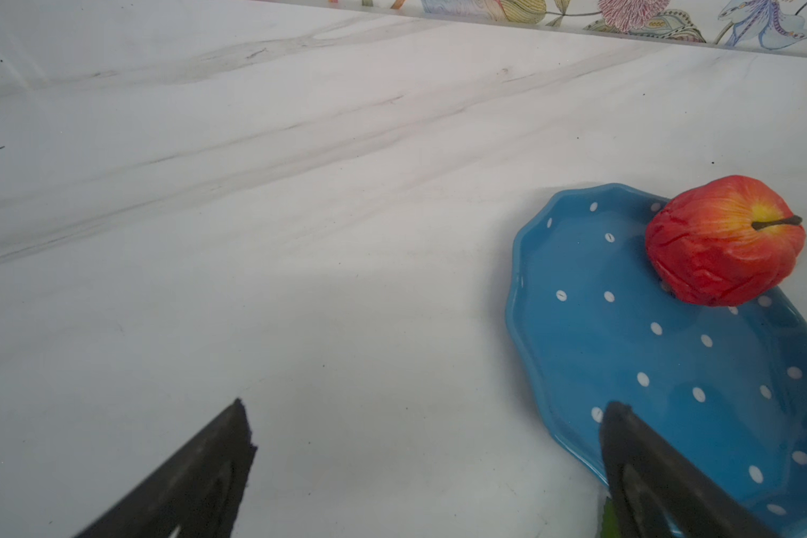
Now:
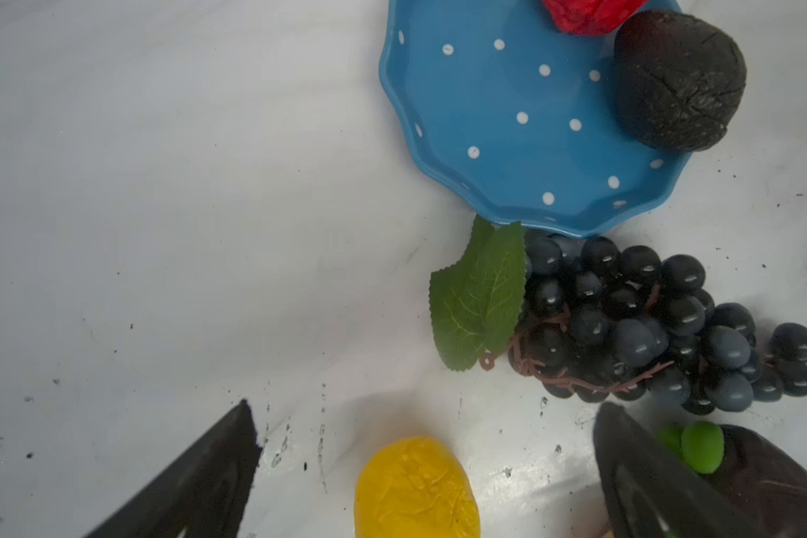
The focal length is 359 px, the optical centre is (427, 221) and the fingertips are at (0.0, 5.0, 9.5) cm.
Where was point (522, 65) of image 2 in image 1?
[634, 321]
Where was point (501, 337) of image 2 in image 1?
out of view
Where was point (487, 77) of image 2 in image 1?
[602, 328]
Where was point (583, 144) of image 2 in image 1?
[710, 418]
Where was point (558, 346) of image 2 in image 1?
out of view
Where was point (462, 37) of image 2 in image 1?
[575, 286]
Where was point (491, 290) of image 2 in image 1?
out of view
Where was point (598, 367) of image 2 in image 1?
out of view
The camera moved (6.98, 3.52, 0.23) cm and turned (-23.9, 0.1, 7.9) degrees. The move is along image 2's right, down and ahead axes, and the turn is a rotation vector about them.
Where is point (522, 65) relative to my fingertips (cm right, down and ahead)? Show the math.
In image 1: (634, 321)
Lens distortion: small
Without the rotation = (634, 321) rotated by (23.9, -0.1, -7.9) degrees = (632, 140)
Parallax in x = 632 - 522 = 110 px
Pixels from centre = 632 - 427 = 205 px
Depth = (focal length * move right - pixels from centre * move ahead) / parallax = (359 * 6.98 - 205 * 0.23) / 110 = (2505.82 - 47.15) / 110 = 2458.67 / 110 = 22.4 cm
Right of the camera: about 6.0 cm
Down from the camera: about -9.1 cm
Offset = (right, down, depth) - fingertips = (6.0, -9.1, 22.4) - (0.0, 5.0, 9.5) = (6.0, -14.1, 12.9) cm
Between the fingers? no
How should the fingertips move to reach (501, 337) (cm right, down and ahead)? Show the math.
In image 1: out of view, so can't triangulate
Depth by eye: about 14.8 cm
Right of the camera: about 3.1 cm
Down from the camera: about 4.5 cm
Offset = (right, down, depth) - fingertips = (3.1, 4.5, 14.8) - (0.0, 5.0, 9.5) = (3.1, -0.5, 5.3) cm
Between the fingers? no
